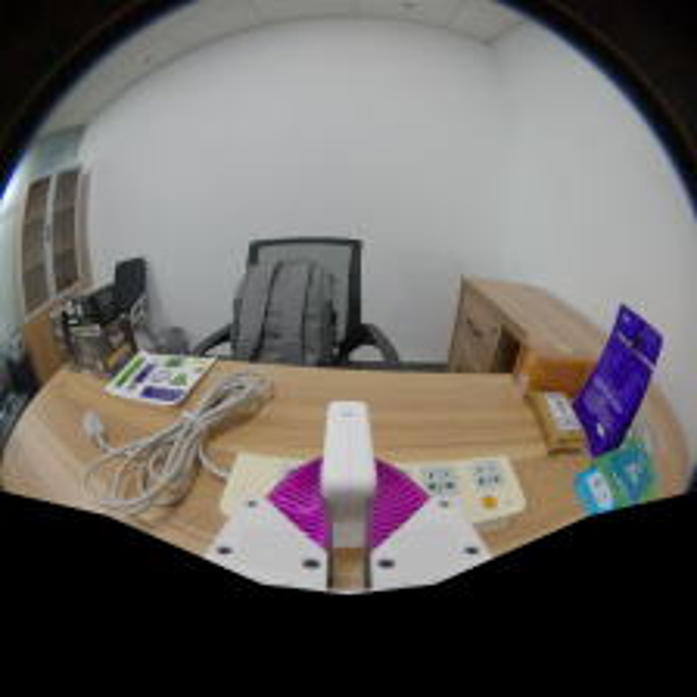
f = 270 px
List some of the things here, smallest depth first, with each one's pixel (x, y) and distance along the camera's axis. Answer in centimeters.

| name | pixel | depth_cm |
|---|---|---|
| white power strip | [486, 490] | 19.2 |
| coiled white cable | [166, 458] | 23.5 |
| small brown box | [561, 430] | 24.7 |
| small brown box | [542, 365] | 32.2 |
| wooden cabinet | [493, 315] | 77.9 |
| gray backpack | [281, 309] | 78.6 |
| black office chair | [340, 256] | 90.0 |
| black office chair | [129, 275] | 132.1 |

